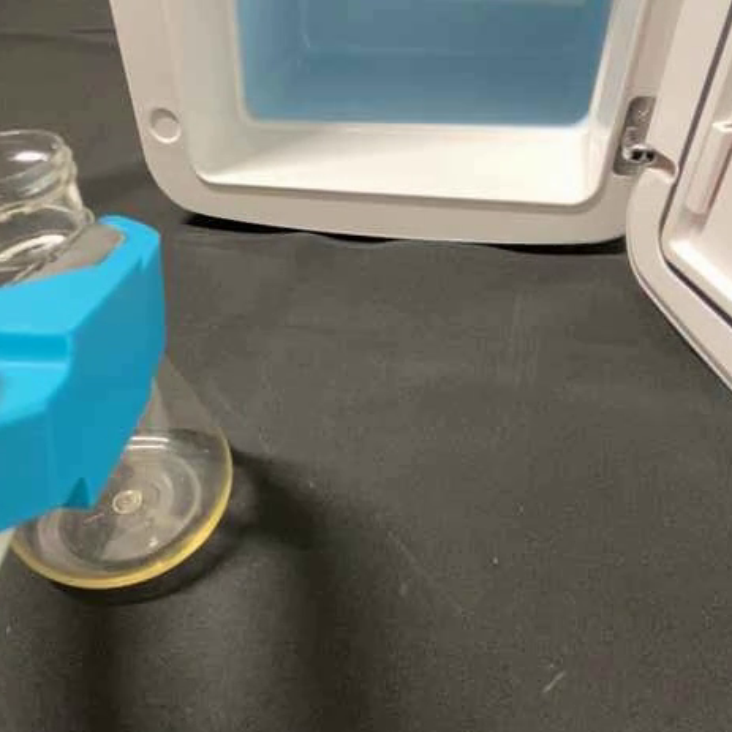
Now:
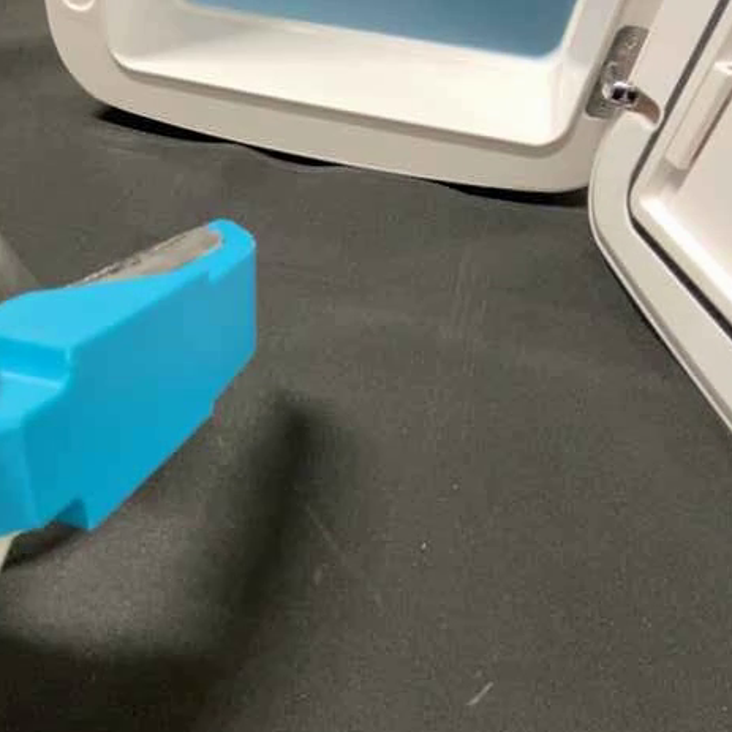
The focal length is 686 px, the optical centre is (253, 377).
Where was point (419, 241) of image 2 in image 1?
[474, 298]
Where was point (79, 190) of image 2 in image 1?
[176, 287]
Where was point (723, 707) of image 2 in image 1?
out of view
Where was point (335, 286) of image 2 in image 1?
[401, 345]
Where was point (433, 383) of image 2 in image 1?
[496, 421]
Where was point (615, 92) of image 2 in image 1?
[634, 154]
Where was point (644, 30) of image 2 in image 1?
[652, 99]
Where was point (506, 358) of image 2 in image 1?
[562, 394]
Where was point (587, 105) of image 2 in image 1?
[613, 165]
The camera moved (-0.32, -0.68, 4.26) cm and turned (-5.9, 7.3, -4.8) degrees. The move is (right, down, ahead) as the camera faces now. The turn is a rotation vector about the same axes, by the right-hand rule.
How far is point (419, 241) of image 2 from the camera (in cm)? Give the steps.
Match in image 1: (474, 298)
Lens distortion: small
With the camera's turn undone = (474, 298) rotated by (5.9, -7.3, 4.8) degrees = (392, 244)
Disparity in x = 392 - 419 = -27 px
Pixels from centre = 392 - 253 = 139 px
Depth = (focal length × move right - pixels from centre × move ahead) / disparity = (686 × (-0.32) - 139 × 4.26) / (-27) = (-219.52 - 592.14) / (-27) = -811.66 / (-27) = 30.1 cm
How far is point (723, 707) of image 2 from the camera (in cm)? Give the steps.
Match in image 1: out of view, so can't triangulate
Depth by eye ≈ 16.8 cm
